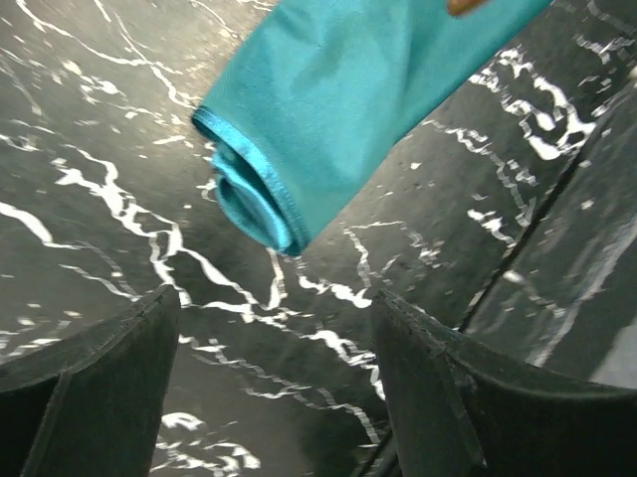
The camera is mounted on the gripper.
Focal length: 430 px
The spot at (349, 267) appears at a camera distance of 0.295 m.
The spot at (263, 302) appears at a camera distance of 0.284 m.
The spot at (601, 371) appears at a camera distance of 0.361 m.
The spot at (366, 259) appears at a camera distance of 0.297 m.
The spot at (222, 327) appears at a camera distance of 0.280 m.
